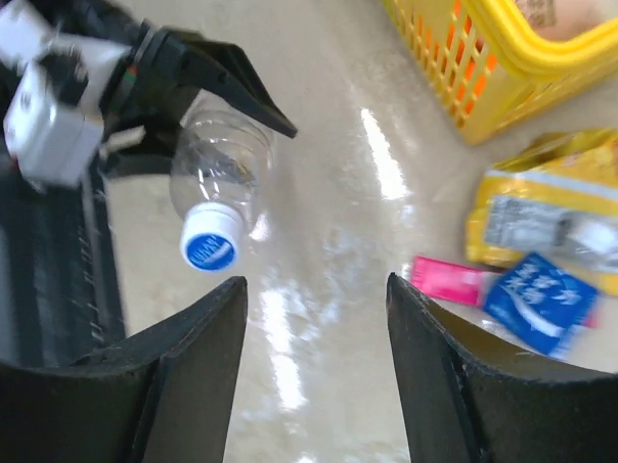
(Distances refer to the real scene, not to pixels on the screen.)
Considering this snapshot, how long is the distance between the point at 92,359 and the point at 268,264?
37.7cm

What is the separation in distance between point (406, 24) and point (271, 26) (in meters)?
0.182

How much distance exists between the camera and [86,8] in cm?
23.0

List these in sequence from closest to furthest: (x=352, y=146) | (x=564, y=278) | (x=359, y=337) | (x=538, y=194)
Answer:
(x=564, y=278) < (x=538, y=194) < (x=359, y=337) < (x=352, y=146)

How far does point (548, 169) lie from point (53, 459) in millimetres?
427

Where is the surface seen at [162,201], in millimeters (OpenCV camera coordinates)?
(-174, -35, 480)

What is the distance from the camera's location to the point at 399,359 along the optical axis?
4.78 inches

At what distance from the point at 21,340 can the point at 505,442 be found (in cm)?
56.5

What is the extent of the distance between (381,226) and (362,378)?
0.163 m

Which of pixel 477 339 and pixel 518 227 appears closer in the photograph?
pixel 477 339

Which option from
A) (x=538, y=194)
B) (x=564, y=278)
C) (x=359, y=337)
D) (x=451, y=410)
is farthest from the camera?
(x=359, y=337)

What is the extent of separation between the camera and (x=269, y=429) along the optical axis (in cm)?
42.6

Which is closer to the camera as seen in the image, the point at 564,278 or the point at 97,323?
the point at 564,278

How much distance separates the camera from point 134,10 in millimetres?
520

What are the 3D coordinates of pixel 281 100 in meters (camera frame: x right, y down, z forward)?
(-0.032, -0.153, 0.474)

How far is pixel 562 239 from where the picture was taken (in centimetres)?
38.1

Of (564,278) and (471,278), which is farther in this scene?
(471,278)

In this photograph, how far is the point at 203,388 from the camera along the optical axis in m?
0.095

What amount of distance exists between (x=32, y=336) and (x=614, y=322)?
2.092ft

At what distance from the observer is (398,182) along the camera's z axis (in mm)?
441

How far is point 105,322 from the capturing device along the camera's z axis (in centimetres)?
47.0

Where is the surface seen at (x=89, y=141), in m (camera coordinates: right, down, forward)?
(-0.107, -0.044, 0.198)

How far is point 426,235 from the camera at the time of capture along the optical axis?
42.8 cm
